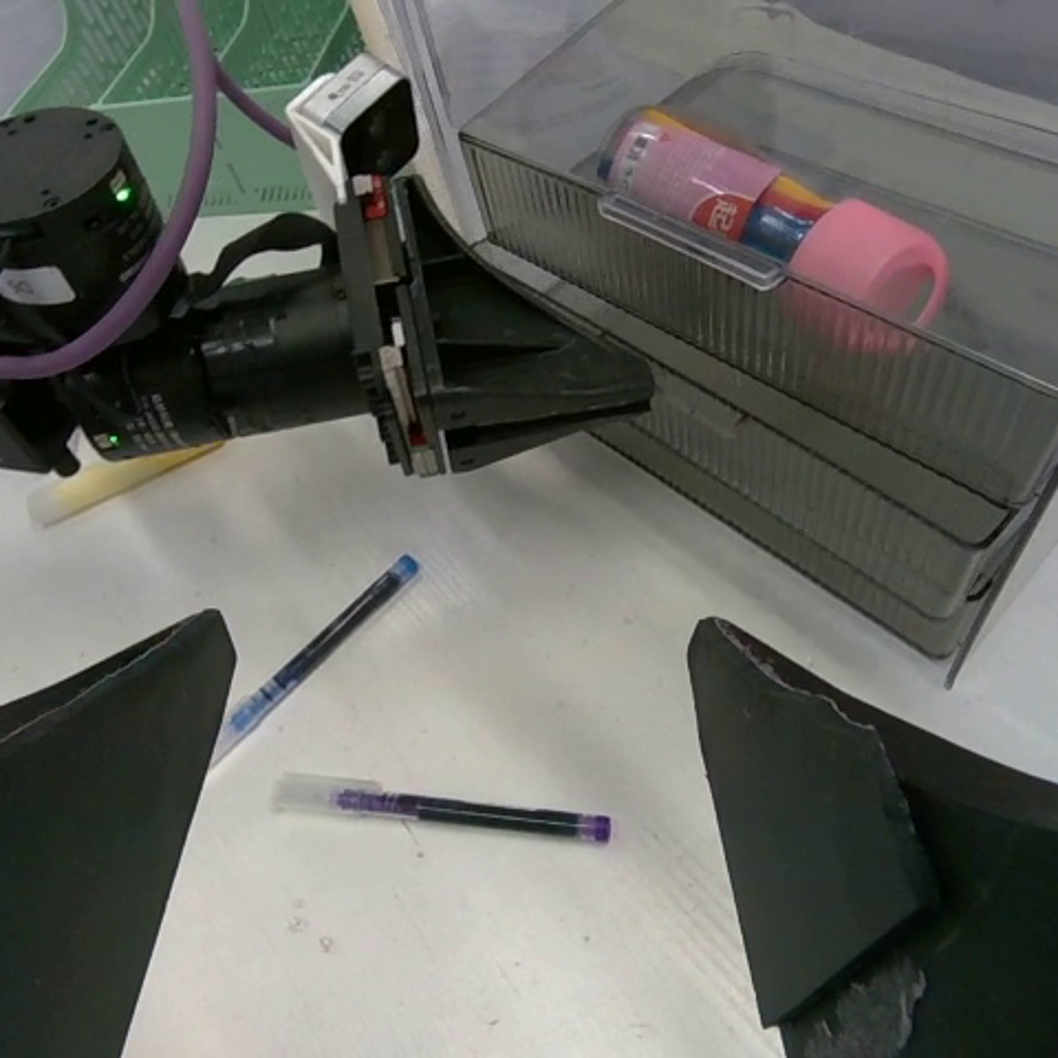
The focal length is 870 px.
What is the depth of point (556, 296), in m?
0.378
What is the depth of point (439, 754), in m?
0.366
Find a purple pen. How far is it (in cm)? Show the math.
Pixel: (298, 792)
Endpoints: (276, 789), (612, 826)
Size in pixels = √((612 − 276)² + (826 − 789)²) = 338 px
Actual size ≈ 14.3 cm
Distance from the camera = focal length × actual size / size in pixels = 870 × 14.3 / 338 = 36.8 cm
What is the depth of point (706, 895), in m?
0.313
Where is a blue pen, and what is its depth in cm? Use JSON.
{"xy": [258, 706], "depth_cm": 39.1}
